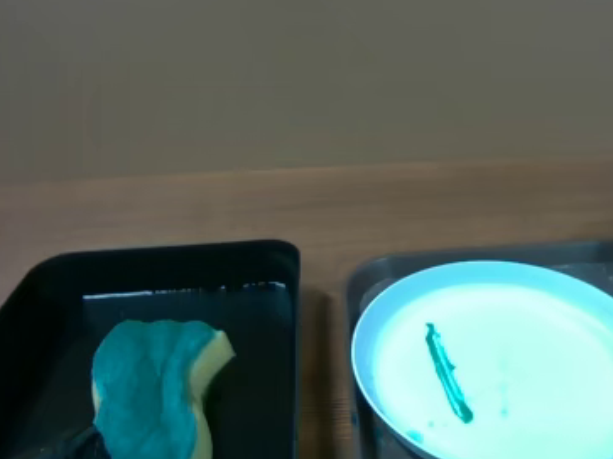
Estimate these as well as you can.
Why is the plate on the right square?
It isn't square; the plate on the right is round.

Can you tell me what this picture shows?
Two dark trays sit side by side on a wooden surface, one holding a teal and cream sponge-like piece and the other a pale round plate with a dark teal streak on it, with a plain wall behind.

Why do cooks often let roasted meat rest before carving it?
Resting helps the meat hold on to more of its juices when it's cut.

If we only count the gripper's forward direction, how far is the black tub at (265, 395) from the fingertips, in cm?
18.7

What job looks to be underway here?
It looks like a plate with a mark on it is about to be wiped with a sponge, though the photo doesn't show it happening.

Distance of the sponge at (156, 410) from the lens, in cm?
27.9

